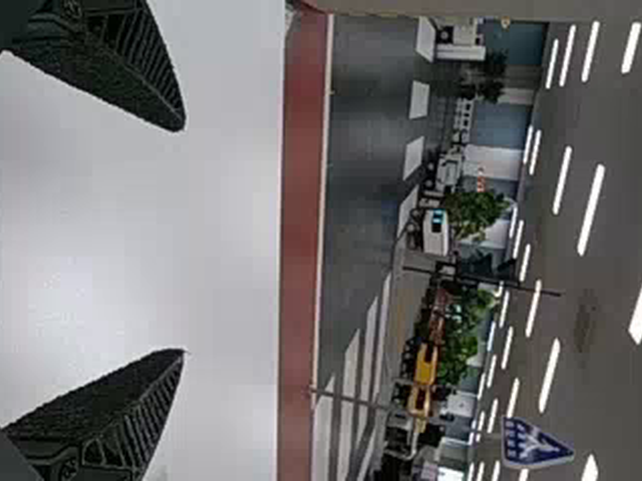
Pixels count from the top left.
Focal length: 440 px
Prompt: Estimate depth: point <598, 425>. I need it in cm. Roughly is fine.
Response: 428 cm

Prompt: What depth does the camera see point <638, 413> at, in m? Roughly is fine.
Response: 3.46 m

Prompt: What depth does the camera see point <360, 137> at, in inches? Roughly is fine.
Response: 163 in

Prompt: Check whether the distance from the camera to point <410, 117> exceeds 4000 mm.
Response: yes

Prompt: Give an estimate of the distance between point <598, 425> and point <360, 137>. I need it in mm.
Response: 3866 mm

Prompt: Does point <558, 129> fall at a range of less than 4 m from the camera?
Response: no

